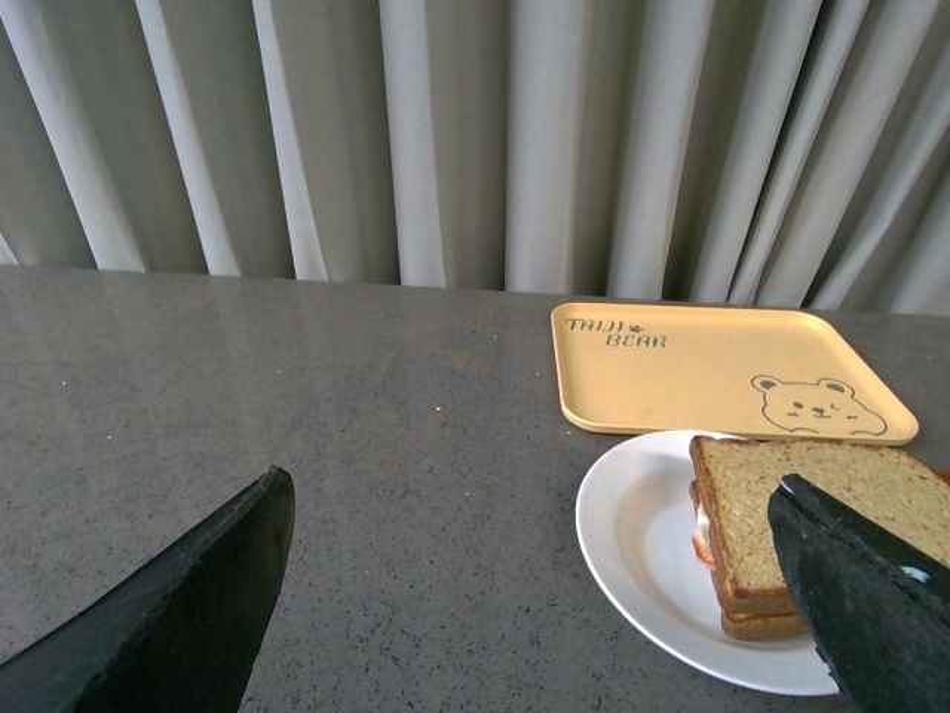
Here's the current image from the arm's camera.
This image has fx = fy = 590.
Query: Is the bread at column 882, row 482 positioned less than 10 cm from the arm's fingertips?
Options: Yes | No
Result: No
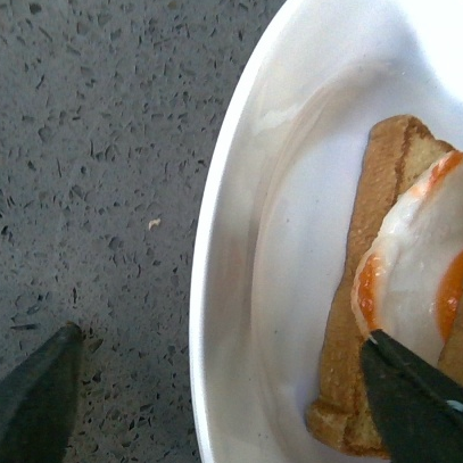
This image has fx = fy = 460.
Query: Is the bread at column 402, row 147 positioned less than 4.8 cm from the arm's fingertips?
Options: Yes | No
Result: No
